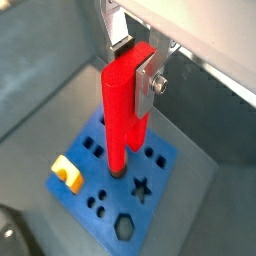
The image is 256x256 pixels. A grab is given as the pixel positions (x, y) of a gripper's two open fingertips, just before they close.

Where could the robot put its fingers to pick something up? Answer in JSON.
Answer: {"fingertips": [[64, 184], [77, 164]]}

